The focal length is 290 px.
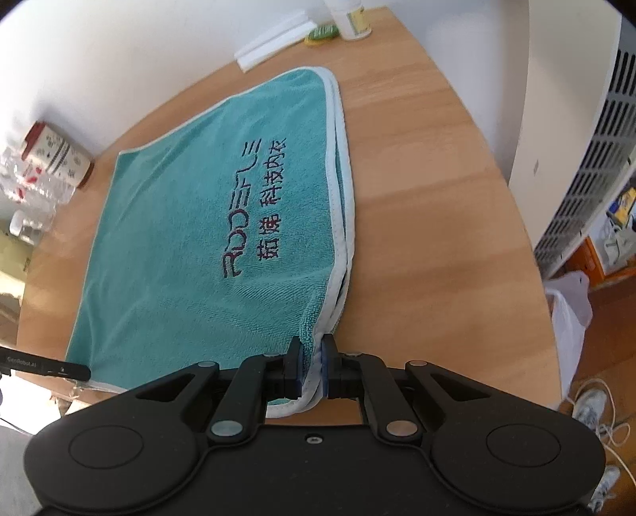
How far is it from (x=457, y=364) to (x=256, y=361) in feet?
0.375

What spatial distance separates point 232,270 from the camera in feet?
0.694

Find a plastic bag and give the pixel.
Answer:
[568,305]

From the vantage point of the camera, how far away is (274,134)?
248 millimetres

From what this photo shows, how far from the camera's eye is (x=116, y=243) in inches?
11.85

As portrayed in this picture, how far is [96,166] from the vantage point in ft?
1.518

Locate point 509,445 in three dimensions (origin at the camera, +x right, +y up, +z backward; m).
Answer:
(0.041, -0.036, -0.042)

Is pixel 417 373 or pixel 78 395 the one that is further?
pixel 78 395

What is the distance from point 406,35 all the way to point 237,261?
332 mm

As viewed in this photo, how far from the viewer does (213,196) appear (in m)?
0.249

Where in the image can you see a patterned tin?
(55, 155)

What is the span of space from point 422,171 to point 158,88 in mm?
465

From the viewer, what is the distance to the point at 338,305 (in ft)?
0.561

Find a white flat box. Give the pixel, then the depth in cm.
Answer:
(274, 43), 33.7 cm

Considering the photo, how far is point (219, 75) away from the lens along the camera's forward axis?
371 millimetres

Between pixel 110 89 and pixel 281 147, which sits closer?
pixel 281 147

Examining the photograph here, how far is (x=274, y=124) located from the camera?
254 millimetres

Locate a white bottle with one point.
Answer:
[352, 17]

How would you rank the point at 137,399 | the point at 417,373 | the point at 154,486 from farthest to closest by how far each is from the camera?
the point at 417,373 > the point at 137,399 > the point at 154,486

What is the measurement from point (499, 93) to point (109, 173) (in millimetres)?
739

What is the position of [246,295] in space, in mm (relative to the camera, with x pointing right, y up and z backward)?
(-42, -15, -186)

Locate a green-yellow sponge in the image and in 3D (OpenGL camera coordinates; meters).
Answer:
[322, 33], at (0.013, 0.307, -0.287)
